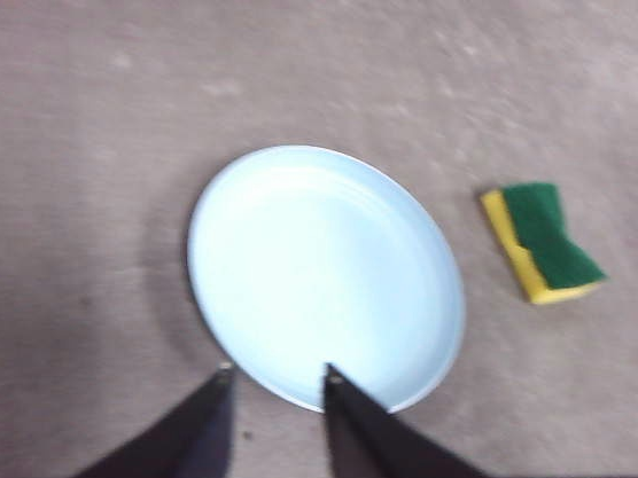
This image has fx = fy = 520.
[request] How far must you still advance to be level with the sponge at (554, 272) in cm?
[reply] 28
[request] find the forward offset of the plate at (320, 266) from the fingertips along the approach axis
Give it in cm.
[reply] 24
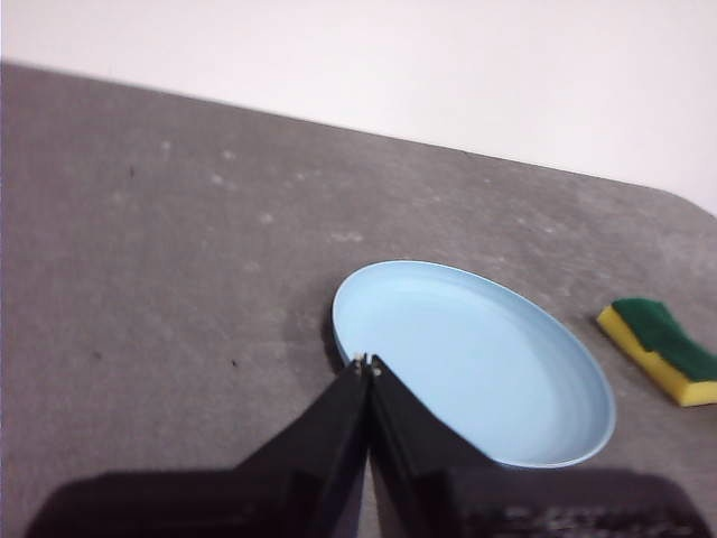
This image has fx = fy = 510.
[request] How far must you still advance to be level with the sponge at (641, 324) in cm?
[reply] 29
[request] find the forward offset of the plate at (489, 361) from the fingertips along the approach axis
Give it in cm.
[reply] 21
